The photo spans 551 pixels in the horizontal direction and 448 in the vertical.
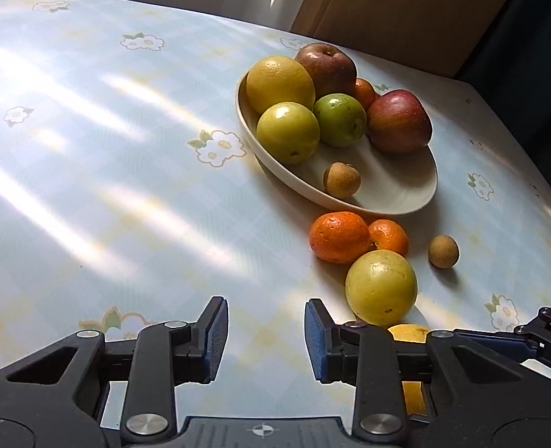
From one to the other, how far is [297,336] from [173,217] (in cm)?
10.7

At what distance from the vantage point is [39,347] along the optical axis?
0.17m

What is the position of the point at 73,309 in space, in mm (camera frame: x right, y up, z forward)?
(-107, -46, 188)

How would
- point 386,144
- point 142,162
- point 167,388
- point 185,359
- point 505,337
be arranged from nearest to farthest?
1. point 167,388
2. point 185,359
3. point 505,337
4. point 142,162
5. point 386,144

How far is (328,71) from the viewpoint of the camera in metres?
0.34

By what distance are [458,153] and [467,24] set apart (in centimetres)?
30.5

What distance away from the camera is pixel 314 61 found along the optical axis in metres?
0.34

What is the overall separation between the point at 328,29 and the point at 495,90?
364mm

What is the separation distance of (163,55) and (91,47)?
2.89 inches

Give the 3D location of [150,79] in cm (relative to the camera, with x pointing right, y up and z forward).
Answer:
(-11.2, 13.0, 32.8)

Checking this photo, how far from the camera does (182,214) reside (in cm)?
25.3

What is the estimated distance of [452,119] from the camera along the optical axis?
522 mm

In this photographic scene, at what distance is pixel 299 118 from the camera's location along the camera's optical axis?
0.923 feet

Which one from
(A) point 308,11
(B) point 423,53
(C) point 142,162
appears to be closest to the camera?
(C) point 142,162

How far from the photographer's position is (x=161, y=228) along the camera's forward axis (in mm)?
240

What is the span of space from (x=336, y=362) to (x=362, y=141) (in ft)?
1.01

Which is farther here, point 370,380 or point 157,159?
point 157,159

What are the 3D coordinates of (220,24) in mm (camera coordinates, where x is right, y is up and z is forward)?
(-67, 246, 445)

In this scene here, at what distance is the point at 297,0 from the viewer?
0.59 meters

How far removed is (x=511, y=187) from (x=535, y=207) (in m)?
0.05

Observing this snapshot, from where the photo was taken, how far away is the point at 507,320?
1.016 feet

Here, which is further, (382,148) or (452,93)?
(452,93)

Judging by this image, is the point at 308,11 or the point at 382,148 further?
the point at 308,11
